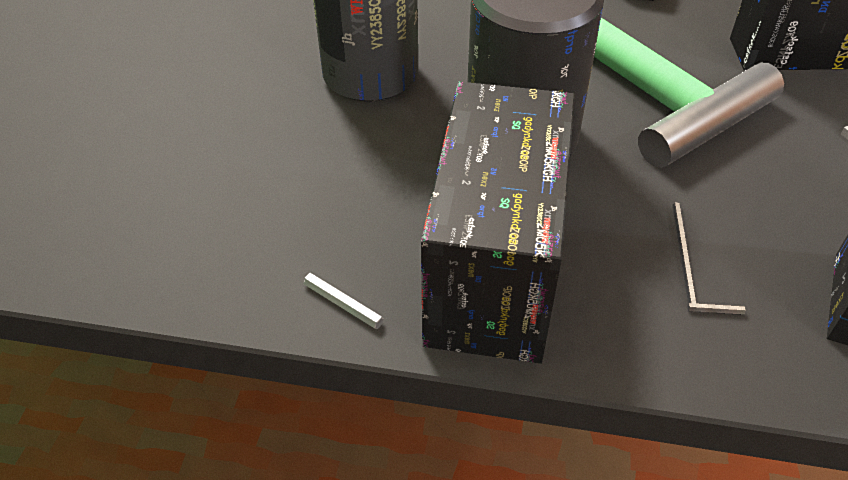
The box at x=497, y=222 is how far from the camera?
0.371 m

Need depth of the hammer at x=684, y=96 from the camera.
0.530 m

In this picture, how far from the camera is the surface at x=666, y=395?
0.409 m

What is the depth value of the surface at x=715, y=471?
1.099 m

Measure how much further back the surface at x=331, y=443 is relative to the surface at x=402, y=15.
0.615 m

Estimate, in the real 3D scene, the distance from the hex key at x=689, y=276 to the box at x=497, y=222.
0.144 m

